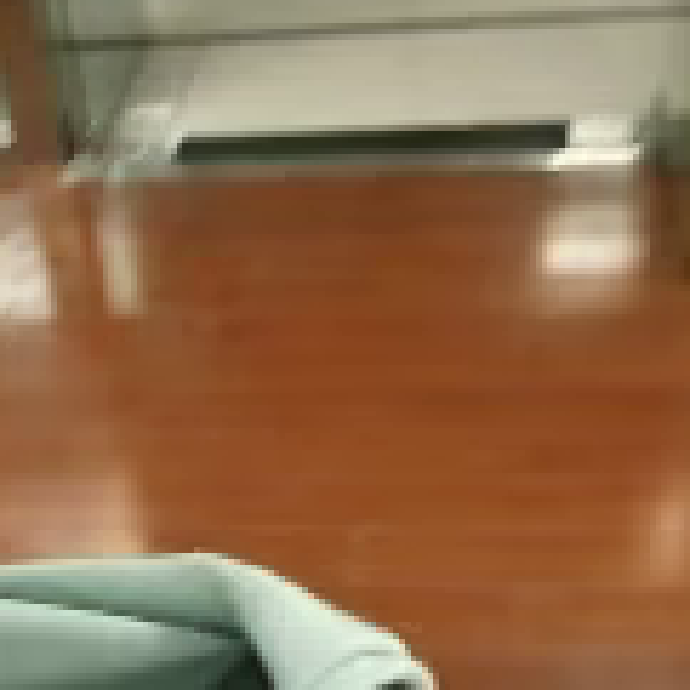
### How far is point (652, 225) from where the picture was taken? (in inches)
Approximately 52.2 inches.

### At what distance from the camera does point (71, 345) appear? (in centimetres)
Estimated at 122.4 centimetres.

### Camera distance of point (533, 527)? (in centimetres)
It's roughly 100.3 centimetres from the lens.

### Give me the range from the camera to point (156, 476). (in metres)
The camera is 1.072 metres from point (156, 476).

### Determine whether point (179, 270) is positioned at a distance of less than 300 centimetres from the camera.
Yep

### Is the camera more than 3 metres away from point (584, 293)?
Nope

